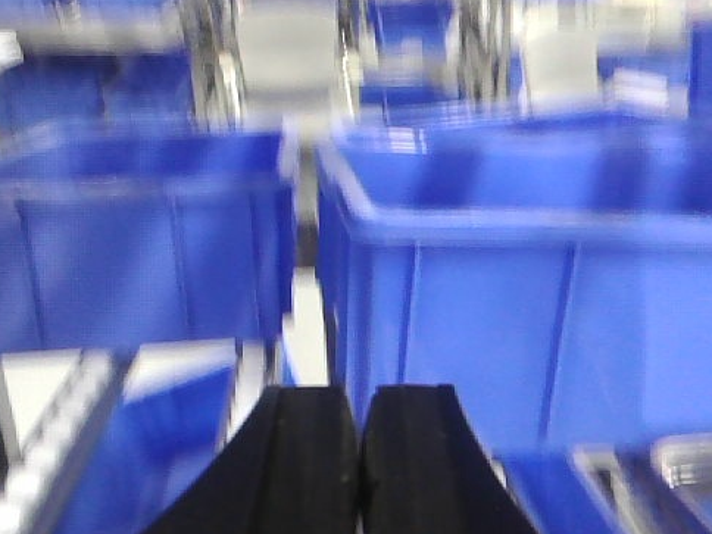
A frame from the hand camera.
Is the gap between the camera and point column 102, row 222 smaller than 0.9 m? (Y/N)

Y

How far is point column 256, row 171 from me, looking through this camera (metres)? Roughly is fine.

0.96 m

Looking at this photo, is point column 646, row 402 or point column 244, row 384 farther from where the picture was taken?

point column 244, row 384

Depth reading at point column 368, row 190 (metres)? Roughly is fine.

0.78 m

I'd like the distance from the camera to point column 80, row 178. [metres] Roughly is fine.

0.93 m

